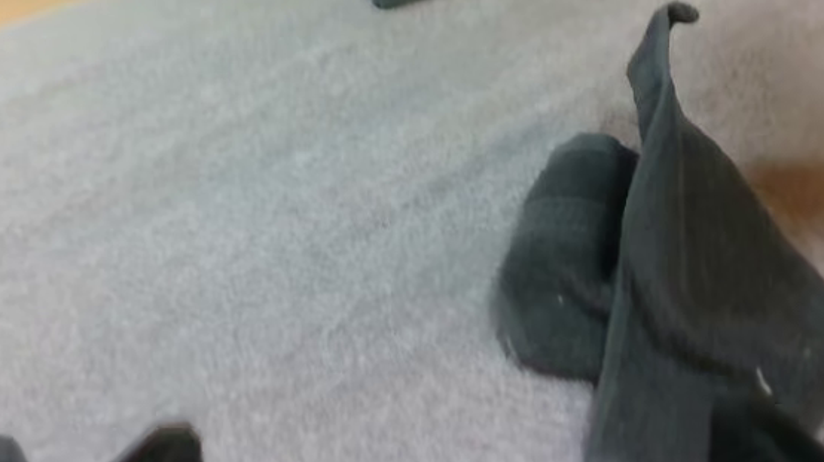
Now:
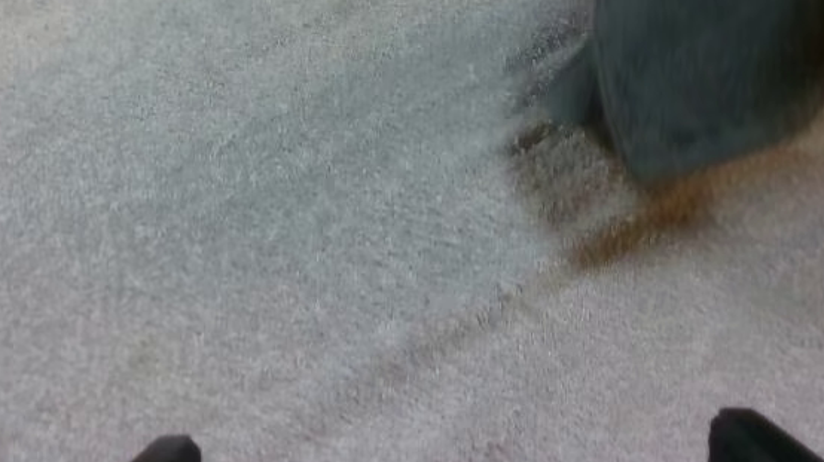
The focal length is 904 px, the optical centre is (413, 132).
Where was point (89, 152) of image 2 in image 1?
[210, 341]
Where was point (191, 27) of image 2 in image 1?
[299, 214]
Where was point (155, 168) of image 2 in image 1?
[269, 355]
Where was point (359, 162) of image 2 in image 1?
[462, 340]
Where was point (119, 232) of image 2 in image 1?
[238, 421]
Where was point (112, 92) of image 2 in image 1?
[229, 282]
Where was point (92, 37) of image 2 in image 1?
[211, 230]
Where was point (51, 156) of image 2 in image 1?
[175, 347]
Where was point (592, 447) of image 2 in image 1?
out of view
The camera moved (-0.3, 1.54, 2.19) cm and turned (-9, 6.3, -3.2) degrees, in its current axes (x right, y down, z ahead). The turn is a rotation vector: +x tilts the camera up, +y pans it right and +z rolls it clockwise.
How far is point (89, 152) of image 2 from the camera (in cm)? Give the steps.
Match in image 1: (210, 341)
Lens distortion: small
With the camera's turn undone = (210, 341) rotated by (9, -6.3, 3.2) degrees = (101, 185)
Parallax in y = 185 − 152 = 33 px
Pixels from centre = 185 − 132 = 53 px
Depth = (focal length × move down − pixels from centre × move ahead) / parallax = (904 × 1.54 − 53 × 2.19) / 33 = (1392.16 − 116.07) / 33 = 1276.09 / 33 = 38.7 cm
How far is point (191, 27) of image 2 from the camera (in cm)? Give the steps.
Match in image 1: (299, 214)
Lens distortion: small
With the camera's turn undone = (299, 214) rotated by (9, -6.3, 3.2) degrees = (196, 62)
Parallax in y = 62 − 27 = 35 px
Pixels from centre = 62 − 132 = -70 px
Depth = (focal length × move down − pixels from centre × move ahead) / parallax = (904 × 1.54 − (-70) × 2.19) / 35 = (1392.16 − (-153.3)) / 35 = 1545.46 / 35 = 44.2 cm
